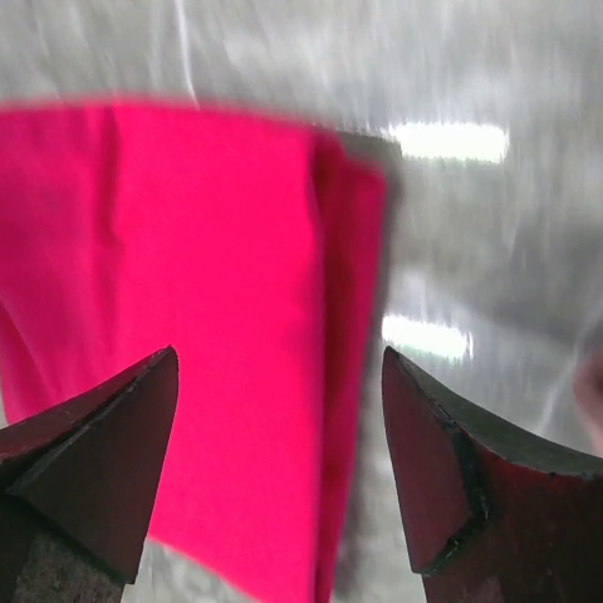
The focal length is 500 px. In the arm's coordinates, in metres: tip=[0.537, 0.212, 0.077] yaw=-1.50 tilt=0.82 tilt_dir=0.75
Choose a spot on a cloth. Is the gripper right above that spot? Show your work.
Cloth: at (127, 229)
Going straight down, the gripper lands at: (347, 322)
Offset right in the picture ≈ -0.106 m
Offset up in the picture ≈ 0.028 m
Picture right, in the arm's axes = (cos(yaw), sin(yaw)) = (cos(-1.50), sin(-1.50)) = (0.071, -0.997)
Picture up, in the arm's axes = (-sin(yaw), cos(yaw)) = (0.997, 0.071)
Move = offset right × picture right + offset up × picture up = -0.106 × (0.071, -0.997) + 0.028 × (0.997, 0.071) = (0.020, 0.108) m
New position = tip + move = (0.537, 0.212) + (0.020, 0.108) = (0.557, 0.320) m
Distance to move = √(0.020² + 0.108²) = 0.110 m
Lined up (within 0.02 m)? 0.110 ≥ 0.02, so no
